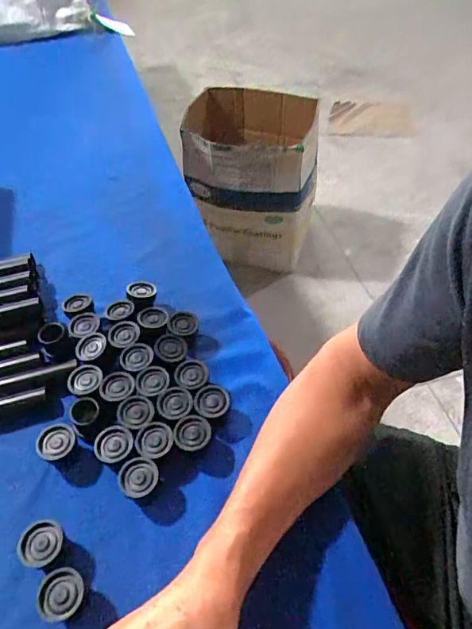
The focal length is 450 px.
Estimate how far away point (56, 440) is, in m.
0.42
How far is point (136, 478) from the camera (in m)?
0.40
